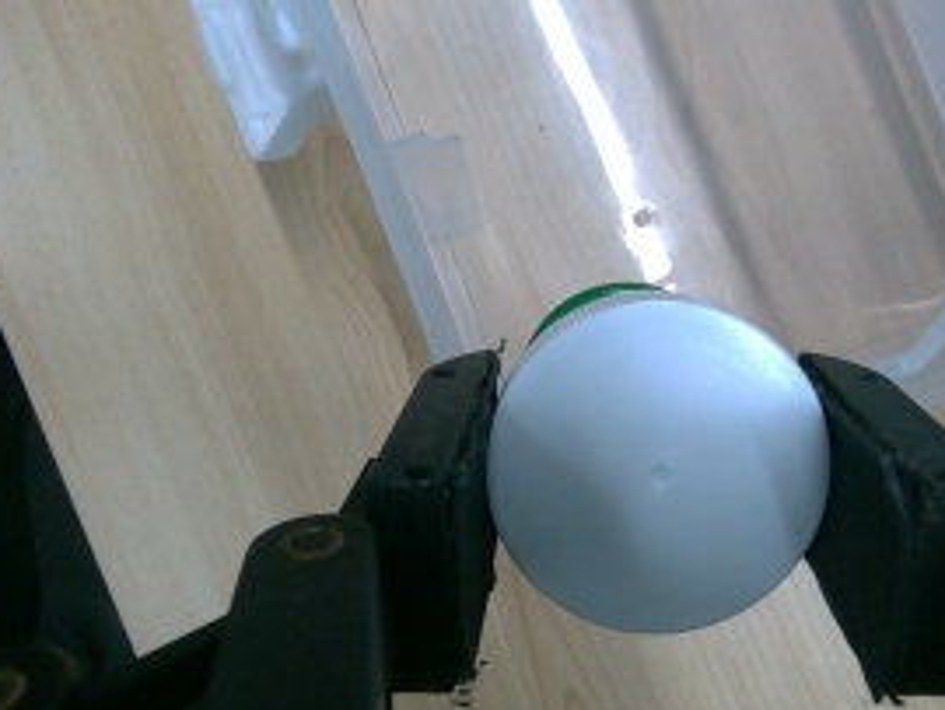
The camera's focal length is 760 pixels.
- Let me know whether the white cap exceeds 80 millimetres in width. (yes/no)
- No
- what depth is the white cap at
Measure in mm. No need to be exact. Say it as you would aloud.
- Eighty-two millimetres
